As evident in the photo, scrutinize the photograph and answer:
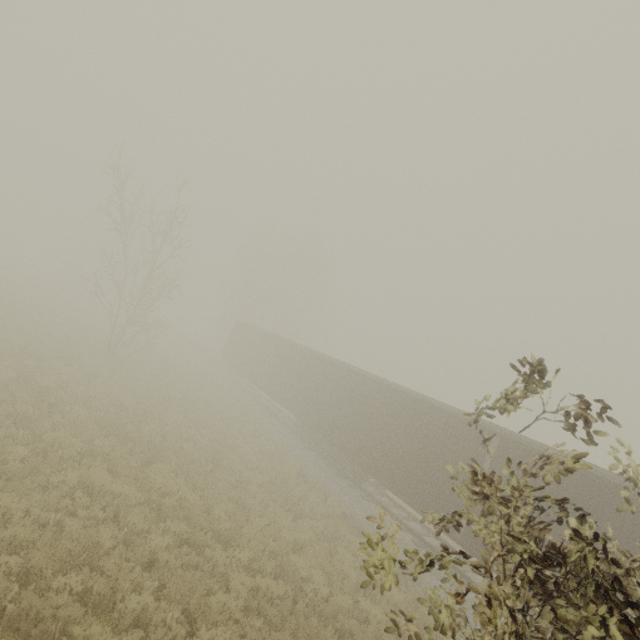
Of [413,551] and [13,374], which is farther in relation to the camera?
[13,374]

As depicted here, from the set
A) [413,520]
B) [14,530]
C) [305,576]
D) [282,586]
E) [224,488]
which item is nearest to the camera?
[14,530]

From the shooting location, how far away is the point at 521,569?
9.86 ft

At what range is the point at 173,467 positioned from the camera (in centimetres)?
1269

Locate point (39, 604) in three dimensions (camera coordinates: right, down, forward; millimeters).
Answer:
(-3898, 3955, 5591)

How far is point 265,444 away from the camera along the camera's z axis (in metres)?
19.0

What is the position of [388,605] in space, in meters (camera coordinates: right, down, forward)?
(1.74, 7.33, 10.47)

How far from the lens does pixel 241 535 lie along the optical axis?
10110mm

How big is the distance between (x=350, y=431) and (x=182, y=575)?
11.5 meters

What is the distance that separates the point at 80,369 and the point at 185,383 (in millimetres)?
7030

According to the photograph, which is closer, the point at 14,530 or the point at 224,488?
the point at 14,530

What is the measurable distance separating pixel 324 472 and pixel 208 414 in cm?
630

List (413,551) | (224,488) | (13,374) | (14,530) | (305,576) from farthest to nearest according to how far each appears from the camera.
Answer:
(13,374), (224,488), (305,576), (14,530), (413,551)

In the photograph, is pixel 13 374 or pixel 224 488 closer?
pixel 224 488

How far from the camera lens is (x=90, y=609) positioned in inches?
256

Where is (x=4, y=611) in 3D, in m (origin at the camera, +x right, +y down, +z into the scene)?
(-4.60, 4.26, 5.86)

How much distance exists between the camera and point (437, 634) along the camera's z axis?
10.1 metres

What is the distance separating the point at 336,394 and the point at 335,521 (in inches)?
295

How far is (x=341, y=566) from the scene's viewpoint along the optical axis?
34.8 feet

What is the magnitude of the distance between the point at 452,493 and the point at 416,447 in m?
2.25

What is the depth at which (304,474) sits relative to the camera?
18.0m
